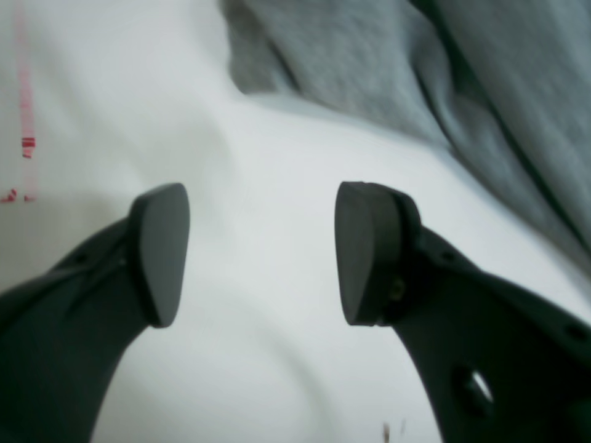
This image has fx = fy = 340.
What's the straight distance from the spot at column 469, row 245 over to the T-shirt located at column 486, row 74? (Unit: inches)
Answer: 4.3 in
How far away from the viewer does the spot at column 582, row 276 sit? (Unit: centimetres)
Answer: 21.3 cm
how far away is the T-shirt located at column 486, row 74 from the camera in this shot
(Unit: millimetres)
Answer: 222 mm
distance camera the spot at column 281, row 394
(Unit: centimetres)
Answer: 21.3 cm
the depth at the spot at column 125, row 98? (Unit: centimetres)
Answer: 23.9 cm
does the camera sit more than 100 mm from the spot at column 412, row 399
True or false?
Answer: True
